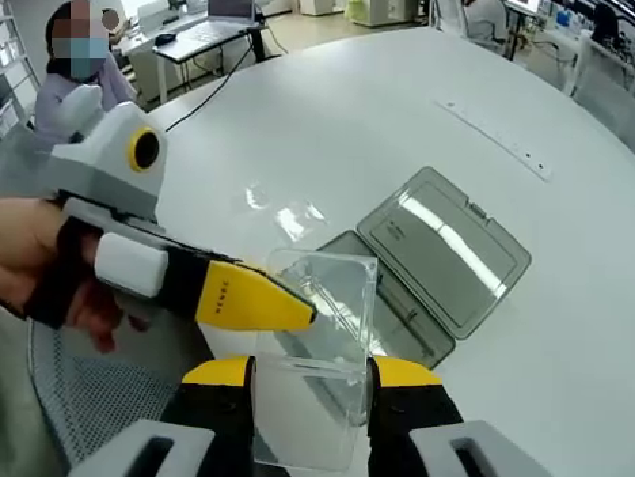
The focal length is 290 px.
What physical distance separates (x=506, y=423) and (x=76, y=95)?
451mm

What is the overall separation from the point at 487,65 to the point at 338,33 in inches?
119.57

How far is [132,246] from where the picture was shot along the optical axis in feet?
0.319

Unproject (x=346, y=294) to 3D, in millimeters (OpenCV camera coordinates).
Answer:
(14, 26, 132)

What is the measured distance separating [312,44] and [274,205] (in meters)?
3.124

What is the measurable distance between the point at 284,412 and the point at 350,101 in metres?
0.570

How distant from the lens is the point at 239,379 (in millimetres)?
83

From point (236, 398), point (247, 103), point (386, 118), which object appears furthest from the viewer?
point (247, 103)

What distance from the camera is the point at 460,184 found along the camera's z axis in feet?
1.296

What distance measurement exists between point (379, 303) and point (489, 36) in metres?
2.215

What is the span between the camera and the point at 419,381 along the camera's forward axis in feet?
0.273

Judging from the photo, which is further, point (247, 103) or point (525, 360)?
point (247, 103)

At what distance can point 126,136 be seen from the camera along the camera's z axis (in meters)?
0.124

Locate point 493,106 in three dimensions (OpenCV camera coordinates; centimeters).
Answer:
(41.9, -30.4, 52.9)

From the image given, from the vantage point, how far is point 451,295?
0.846ft

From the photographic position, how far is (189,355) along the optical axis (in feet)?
0.925

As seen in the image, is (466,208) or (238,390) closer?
(238,390)

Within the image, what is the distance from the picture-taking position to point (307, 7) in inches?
138.48

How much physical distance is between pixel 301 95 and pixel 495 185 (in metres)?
0.426

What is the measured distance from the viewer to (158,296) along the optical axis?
4.12 inches

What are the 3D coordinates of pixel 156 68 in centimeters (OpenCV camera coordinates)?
(-129.9, -139.1, 176.5)

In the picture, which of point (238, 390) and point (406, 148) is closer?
point (238, 390)

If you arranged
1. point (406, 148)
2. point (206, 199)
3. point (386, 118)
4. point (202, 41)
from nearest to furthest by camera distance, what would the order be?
point (206, 199), point (406, 148), point (386, 118), point (202, 41)
